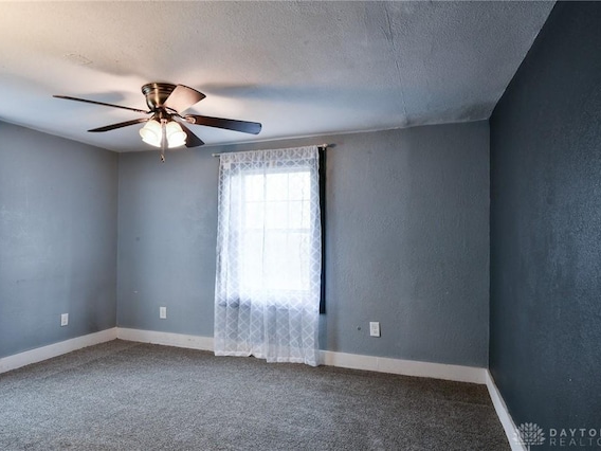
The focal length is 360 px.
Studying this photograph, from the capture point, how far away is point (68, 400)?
2549mm

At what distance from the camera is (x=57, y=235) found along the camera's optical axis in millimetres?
3539

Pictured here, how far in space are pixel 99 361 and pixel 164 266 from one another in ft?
3.65

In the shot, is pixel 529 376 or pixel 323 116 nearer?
pixel 529 376

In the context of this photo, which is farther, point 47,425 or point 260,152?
point 260,152

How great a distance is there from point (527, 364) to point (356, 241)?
1.71 m

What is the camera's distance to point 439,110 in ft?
9.15

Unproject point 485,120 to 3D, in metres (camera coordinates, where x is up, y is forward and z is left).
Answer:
(0.86, 2.97, -1.50)

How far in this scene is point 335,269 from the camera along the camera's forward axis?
3.37 metres

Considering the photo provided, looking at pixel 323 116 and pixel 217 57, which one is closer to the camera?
pixel 217 57

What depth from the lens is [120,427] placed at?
2.21 m

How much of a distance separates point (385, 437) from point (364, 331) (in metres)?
1.17

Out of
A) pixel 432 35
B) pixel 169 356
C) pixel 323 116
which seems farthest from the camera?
pixel 169 356

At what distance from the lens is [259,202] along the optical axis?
3556 mm

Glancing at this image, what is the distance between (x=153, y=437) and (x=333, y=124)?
8.59 feet

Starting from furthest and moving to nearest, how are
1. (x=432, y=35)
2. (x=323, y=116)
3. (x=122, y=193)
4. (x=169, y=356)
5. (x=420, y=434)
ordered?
(x=122, y=193) → (x=169, y=356) → (x=323, y=116) → (x=420, y=434) → (x=432, y=35)

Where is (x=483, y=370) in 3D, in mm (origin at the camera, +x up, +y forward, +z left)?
(-1159, 2934, -1463)

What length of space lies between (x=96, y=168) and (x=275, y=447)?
11.2 ft

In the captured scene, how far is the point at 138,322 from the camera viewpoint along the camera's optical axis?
161 inches

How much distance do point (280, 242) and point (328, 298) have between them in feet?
2.25

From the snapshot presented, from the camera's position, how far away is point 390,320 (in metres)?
3.20

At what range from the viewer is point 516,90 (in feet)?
6.89

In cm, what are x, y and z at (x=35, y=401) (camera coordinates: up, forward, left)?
(-125, 252, 188)
